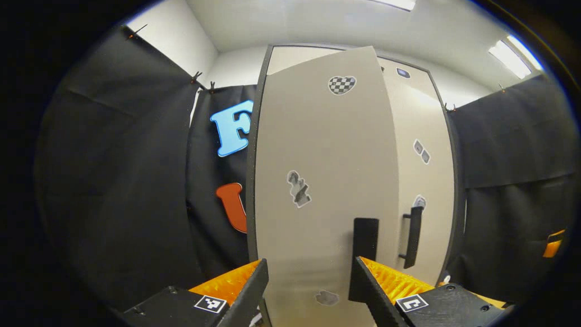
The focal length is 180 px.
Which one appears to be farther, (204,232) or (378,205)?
(204,232)

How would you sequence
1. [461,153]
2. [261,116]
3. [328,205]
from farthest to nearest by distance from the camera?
[461,153] → [261,116] → [328,205]

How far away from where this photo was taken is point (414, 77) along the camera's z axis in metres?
0.38

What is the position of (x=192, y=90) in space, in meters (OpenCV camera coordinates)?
(-0.555, -0.469, 0.820)

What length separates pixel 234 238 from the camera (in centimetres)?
89.5

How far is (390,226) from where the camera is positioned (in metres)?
0.20

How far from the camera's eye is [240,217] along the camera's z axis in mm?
911

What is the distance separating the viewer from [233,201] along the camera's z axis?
3.000 feet

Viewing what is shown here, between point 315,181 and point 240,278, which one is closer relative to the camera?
point 240,278

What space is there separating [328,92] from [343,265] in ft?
1.03

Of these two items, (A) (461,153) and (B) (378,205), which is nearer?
(B) (378,205)

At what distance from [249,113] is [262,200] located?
767 mm

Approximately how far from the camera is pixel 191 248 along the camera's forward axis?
2.431 ft

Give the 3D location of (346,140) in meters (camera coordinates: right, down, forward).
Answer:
(0.080, -0.039, 0.251)

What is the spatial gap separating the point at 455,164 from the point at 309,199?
0.38 meters

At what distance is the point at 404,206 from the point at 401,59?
1.85 metres

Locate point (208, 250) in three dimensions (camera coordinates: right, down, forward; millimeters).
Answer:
(-499, 544, 859)

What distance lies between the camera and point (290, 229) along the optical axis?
274 millimetres

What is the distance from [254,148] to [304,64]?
0.705 feet

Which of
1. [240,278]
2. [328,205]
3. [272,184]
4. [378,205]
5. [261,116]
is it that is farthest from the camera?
[261,116]

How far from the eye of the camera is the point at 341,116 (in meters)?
0.26

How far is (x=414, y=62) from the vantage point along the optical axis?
1249 mm
